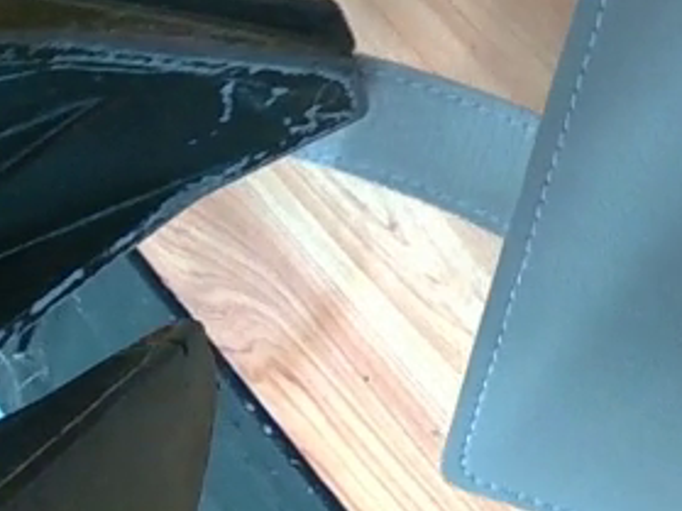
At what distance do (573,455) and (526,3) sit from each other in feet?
0.270

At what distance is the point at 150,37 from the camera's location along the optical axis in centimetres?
13.4

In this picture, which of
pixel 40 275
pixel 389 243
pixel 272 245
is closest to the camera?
pixel 40 275

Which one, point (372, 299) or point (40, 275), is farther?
point (372, 299)

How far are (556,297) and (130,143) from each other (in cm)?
6.3

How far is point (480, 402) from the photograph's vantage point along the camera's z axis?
0.162 metres

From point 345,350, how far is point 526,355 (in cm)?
10.5

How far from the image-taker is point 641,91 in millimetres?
133

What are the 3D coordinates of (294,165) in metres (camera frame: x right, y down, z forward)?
(-0.010, -0.022, 0.251)

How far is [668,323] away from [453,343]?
8.7 cm

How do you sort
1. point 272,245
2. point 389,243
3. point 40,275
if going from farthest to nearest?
point 272,245
point 389,243
point 40,275

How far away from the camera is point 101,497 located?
0.351 feet

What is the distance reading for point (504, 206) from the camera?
0.159 meters

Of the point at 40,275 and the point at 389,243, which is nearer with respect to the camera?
the point at 40,275

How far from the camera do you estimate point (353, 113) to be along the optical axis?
0.508 feet

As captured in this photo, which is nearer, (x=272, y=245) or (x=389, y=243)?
(x=389, y=243)

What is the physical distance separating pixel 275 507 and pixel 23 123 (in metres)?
0.182

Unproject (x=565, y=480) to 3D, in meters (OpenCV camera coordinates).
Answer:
(0.036, 0.035, 0.163)

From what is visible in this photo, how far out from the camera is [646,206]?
139 millimetres

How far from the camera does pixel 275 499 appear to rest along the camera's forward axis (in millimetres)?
296

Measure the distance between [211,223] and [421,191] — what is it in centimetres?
12.7

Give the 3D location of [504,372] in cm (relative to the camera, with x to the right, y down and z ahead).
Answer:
(2.5, 1.8, 15.9)

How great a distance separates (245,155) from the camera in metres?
0.154
